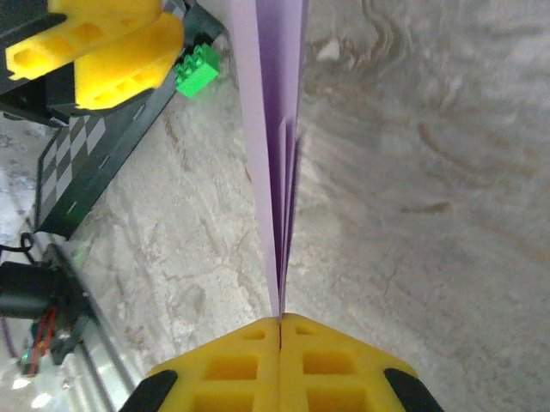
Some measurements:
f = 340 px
Question: What depth does the camera see the spot at (111, 138) at, in cm?
Answer: Approximately 40.2 cm.

Question: Give me the depth of the spot at (155, 322). Measure in cm.
Answer: The spot at (155, 322) sits about 27.9 cm away.

Question: What depth would a depth sensor at the camera report for the spot at (479, 360), in cm?
Answer: It's about 13.5 cm away.

Question: Find the distance between the spot at (141, 299) and the camera. Measure in cm.
Answer: Maybe 30.5 cm.

Question: I want to know how far the spot at (437, 174) is from the camera. Measure in cm.
Answer: Estimated at 17.0 cm.

Question: Estimate, in the real 3D scene, the distance from the spot at (479, 360) to the spot at (130, 237). Measure in cm.
Answer: I'd say 32.6 cm.

Question: I want to know how far the spot at (437, 174) is from the spot at (151, 232). Measure in cm.
Answer: It comes to 26.4 cm.

Question: how far away is the spot at (130, 237) from the camera in this shot
Measure in cm.
Answer: Somewhere near 35.6 cm.

